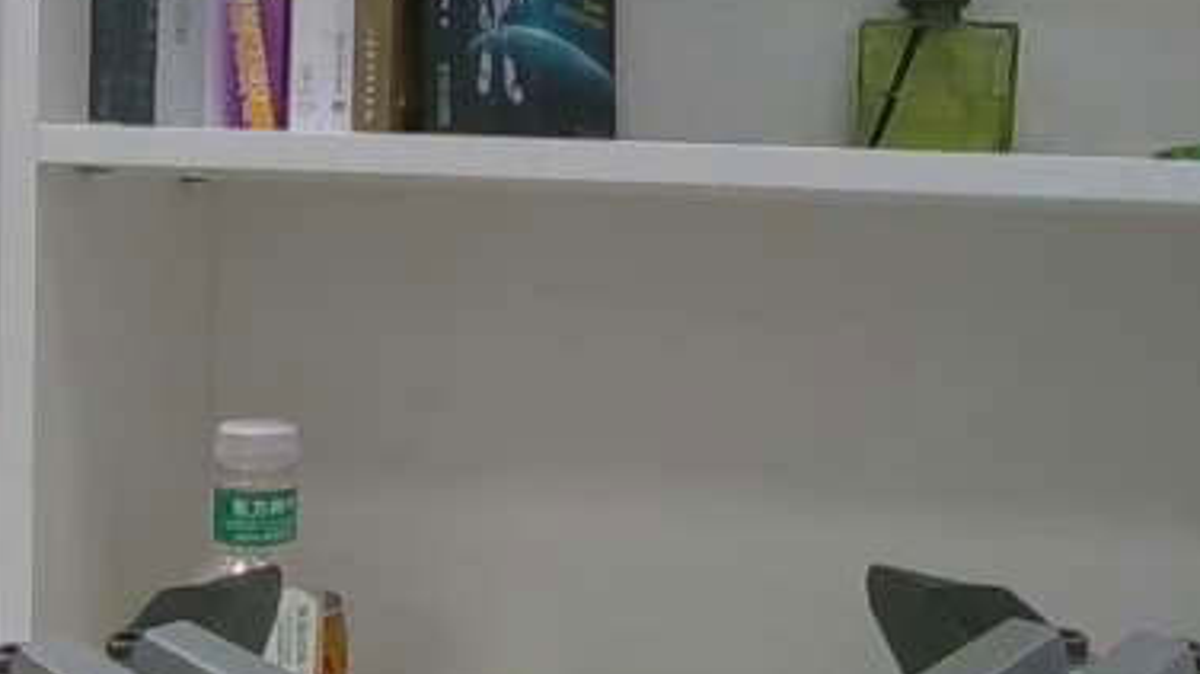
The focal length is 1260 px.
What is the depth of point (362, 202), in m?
0.779
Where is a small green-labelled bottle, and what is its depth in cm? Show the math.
Location: (949, 100)
Edge pixels: (856, 57), (1015, 64)
Size in the image = √((1015 - 856)² + (64 - 57)²) = 159 px
True size ≈ 9.0 cm
Distance from the camera = focal length · true size / size in the image = 1260 · 9.0 / 159 = 71.3 cm
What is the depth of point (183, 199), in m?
0.763
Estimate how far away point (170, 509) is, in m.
0.766
